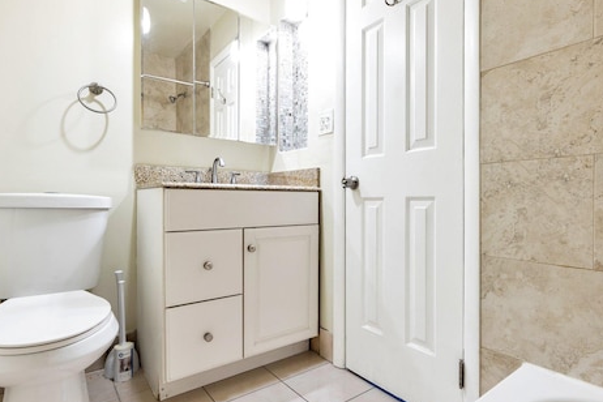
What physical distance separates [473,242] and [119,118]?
1636mm

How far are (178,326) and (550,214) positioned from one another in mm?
1290

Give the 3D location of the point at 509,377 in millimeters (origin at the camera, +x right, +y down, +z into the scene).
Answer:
(479, 405, 754)

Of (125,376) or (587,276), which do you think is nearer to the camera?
(587,276)

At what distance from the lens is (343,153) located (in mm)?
1572

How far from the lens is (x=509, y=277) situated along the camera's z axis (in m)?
0.92

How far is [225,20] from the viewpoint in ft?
6.38

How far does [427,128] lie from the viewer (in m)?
1.22

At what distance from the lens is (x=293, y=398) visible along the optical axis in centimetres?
137

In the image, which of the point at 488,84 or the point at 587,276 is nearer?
the point at 587,276

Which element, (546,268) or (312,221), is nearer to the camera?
(546,268)

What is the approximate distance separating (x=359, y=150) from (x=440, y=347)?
837mm

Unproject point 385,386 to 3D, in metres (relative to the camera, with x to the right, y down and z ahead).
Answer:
(0.35, 0.76, 1.38)

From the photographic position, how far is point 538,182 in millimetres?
854

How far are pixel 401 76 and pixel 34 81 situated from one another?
1537 millimetres

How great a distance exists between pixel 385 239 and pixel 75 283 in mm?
1267

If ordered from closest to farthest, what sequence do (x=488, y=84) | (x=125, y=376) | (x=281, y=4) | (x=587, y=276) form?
(x=587, y=276), (x=488, y=84), (x=125, y=376), (x=281, y=4)

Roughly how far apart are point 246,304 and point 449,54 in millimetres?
1253

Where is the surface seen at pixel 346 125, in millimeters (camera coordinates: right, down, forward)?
(214, -348, 1559)

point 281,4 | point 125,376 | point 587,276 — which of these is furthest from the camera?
point 281,4

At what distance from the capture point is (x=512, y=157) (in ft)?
3.00

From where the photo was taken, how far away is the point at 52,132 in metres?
1.53

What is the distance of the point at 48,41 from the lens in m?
1.53
